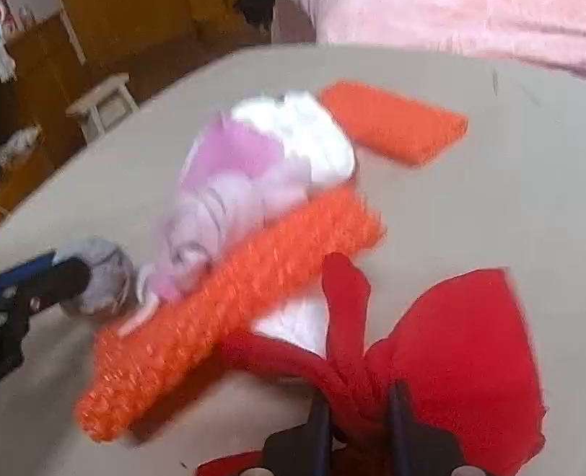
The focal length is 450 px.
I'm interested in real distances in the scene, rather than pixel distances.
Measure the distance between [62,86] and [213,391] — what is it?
2.14 meters

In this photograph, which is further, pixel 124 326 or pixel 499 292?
pixel 124 326

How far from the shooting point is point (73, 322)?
25.5cm

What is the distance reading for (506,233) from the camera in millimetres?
213

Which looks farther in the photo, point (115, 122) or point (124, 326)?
point (115, 122)

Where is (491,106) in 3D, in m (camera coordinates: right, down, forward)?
(0.151, -0.107, 0.312)

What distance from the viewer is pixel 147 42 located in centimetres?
333.2

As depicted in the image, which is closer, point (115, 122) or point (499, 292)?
point (499, 292)

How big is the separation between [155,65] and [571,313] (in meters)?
3.23

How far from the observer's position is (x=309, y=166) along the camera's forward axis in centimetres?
21.4

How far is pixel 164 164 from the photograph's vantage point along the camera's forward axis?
0.38 m

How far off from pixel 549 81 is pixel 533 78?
1.5 centimetres

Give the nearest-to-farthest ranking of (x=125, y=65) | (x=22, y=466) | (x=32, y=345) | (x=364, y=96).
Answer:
(x=22, y=466) → (x=32, y=345) → (x=364, y=96) → (x=125, y=65)

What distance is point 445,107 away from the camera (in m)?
0.33

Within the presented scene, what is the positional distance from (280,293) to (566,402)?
0.12 meters

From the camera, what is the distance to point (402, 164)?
280 millimetres

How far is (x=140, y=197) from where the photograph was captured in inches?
13.62

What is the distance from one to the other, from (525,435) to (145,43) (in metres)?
3.88

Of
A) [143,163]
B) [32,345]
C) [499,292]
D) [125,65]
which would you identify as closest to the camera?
[499,292]

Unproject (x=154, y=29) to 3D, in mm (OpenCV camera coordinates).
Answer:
(-1196, -1728, 3277)

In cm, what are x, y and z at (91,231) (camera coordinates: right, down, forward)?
(-16.3, -0.8, 33.2)

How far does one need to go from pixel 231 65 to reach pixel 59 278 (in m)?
0.44

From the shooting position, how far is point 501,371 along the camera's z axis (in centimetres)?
13.1
